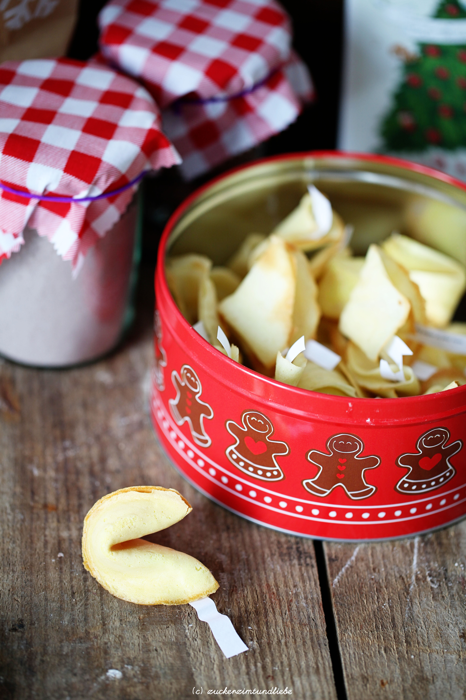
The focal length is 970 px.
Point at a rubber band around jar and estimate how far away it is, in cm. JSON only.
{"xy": [225, 97], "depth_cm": 54.9}
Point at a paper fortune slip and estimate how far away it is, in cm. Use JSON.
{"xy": [219, 627], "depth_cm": 45.8}
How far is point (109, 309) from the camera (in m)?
0.563
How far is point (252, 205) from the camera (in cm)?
59.3
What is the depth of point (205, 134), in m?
0.570
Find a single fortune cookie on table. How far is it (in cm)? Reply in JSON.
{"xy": [138, 554], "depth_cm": 46.3}
